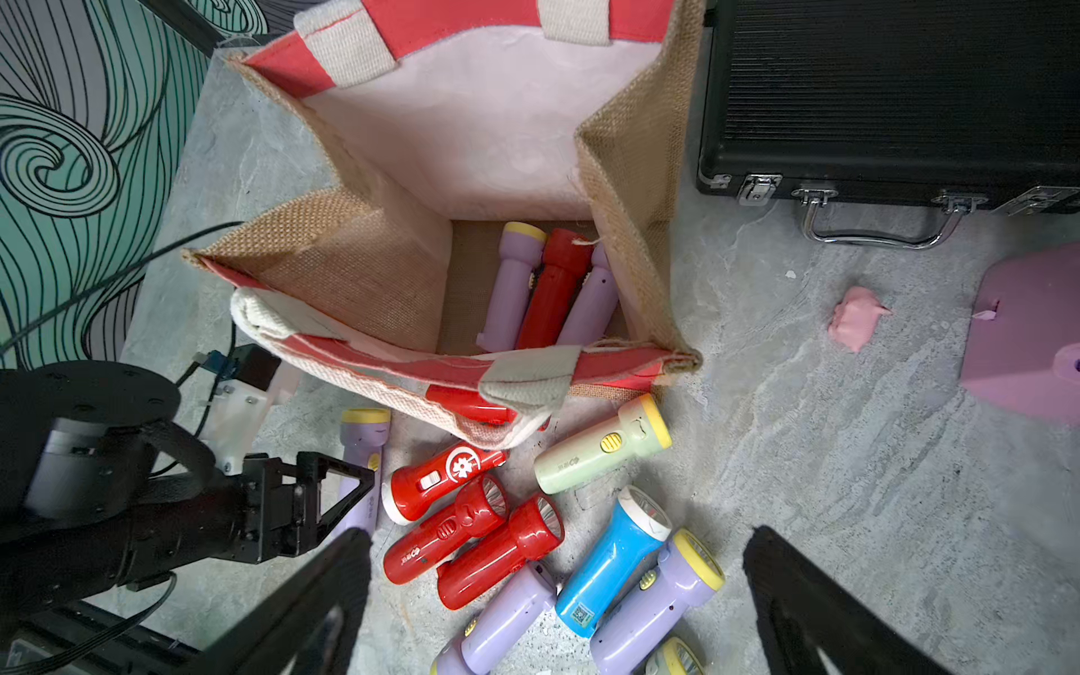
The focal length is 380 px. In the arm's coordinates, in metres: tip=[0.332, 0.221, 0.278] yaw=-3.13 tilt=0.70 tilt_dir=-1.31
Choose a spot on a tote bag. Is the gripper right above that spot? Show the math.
Tote bag: at (350, 264)
Spot straight below the gripper: (606, 459)
Offset right in the picture ~ -0.156 m
Offset up in the picture ~ 0.122 m
Picture right, in the arm's axes = (cos(yaw), sin(yaw)) = (cos(-3.13), sin(-3.13)) = (-1.000, -0.012)
Picture up, in the arm's axes = (-sin(yaw), cos(yaw)) = (0.012, -1.000)
Move = offset right * picture right + offset up * picture up = -0.156 * (-1.000, -0.012) + 0.122 * (0.012, -1.000) = (0.157, -0.120) m
New position = tip + move = (0.332, 0.221) + (0.157, -0.120) = (0.489, 0.101) m
Distance to move = sqrt(0.157**2 + (-0.120)**2) = 0.198 m
Lined up (within 0.02 m)? 0.198 >= 0.02, so no
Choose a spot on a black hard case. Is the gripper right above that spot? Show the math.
Black hard case: at (877, 99)
Spot straight below the gripper: (606, 459)
Offset right in the picture ~ 0.224 m
Offset up in the picture ~ 0.269 m
Picture right, in the arm's axes = (cos(yaw), sin(yaw)) = (cos(-3.13), sin(-3.13)) = (-1.000, -0.012)
Picture up, in the arm's axes = (-sin(yaw), cos(yaw)) = (0.012, -1.000)
Move = offset right * picture right + offset up * picture up = 0.224 * (-1.000, -0.012) + 0.269 * (0.012, -1.000) = (-0.221, -0.272) m
New position = tip + move = (0.332, 0.221) + (-0.221, -0.272) = (0.111, -0.051) m
Distance to move = sqrt((-0.221)**2 + (-0.272)**2) = 0.350 m
Lined up (within 0.02 m)? 0.350 >= 0.02, so no
